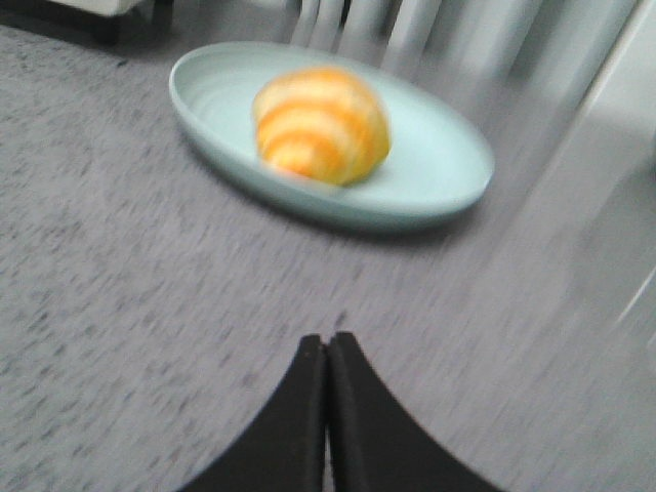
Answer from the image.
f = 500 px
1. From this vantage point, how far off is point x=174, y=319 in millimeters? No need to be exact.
183
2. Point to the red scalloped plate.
Not in this picture
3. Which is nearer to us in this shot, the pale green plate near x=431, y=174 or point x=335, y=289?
point x=335, y=289
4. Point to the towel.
No towel in this image
